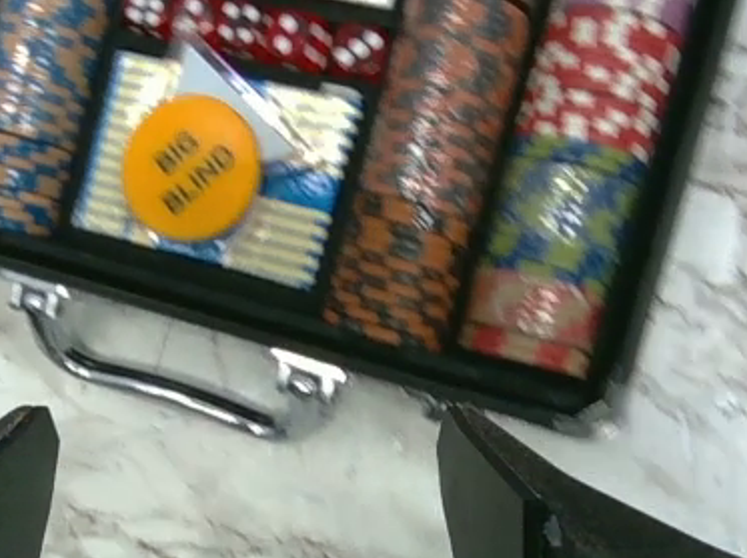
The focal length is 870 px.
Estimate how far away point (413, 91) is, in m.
0.265
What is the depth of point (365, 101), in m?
0.289
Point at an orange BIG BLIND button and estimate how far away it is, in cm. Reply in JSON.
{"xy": [191, 161], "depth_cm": 28.8}
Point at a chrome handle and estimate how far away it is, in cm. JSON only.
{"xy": [309, 381], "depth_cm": 28.5}
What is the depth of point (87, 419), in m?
0.341
